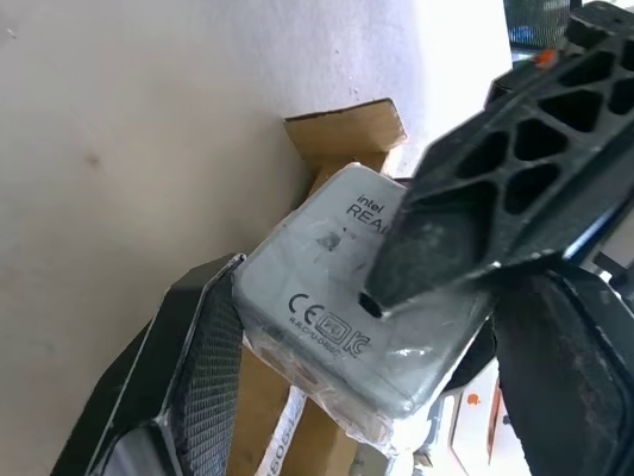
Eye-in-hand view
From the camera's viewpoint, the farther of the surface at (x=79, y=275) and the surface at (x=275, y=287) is the surface at (x=79, y=275).
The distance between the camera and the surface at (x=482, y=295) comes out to 8 centimetres.
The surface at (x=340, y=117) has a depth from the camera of 18 centimetres.
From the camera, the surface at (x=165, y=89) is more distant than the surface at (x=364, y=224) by 5 centimetres.
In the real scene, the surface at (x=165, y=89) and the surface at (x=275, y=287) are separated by 9 centimetres, point to point.
